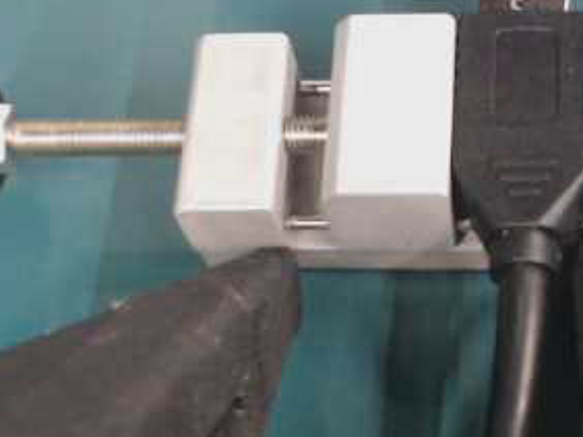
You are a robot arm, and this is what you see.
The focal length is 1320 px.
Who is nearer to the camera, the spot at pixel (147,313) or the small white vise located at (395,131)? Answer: spot at pixel (147,313)
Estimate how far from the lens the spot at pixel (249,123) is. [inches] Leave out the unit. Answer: 5.8
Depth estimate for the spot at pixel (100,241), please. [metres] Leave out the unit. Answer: 0.166
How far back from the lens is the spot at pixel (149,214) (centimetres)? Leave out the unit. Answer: 16.6
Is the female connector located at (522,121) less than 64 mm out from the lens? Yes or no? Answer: no
